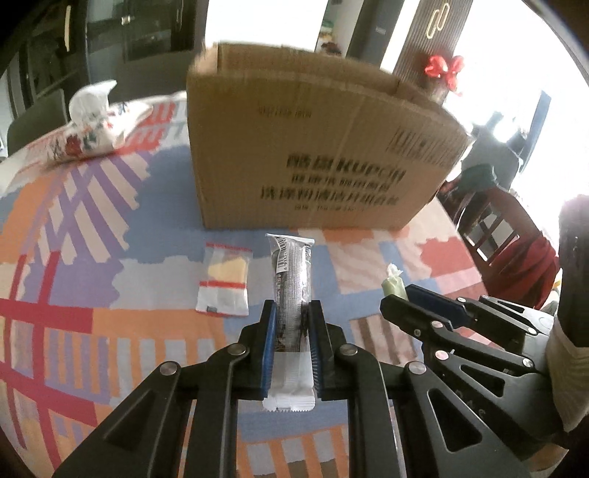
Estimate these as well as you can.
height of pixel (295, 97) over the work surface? 13.4 cm
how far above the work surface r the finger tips 5.0 cm
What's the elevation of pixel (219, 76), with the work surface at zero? 14.4 cm
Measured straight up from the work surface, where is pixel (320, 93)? 13.9 cm
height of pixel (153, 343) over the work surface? 0.0 cm
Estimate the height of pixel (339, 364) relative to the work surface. 9.5 cm
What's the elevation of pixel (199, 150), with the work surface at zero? 9.4 cm
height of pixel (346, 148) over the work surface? 10.2 cm
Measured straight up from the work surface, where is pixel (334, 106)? 13.2 cm
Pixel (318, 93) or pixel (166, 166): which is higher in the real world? pixel (318, 93)
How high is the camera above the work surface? 17.7 cm
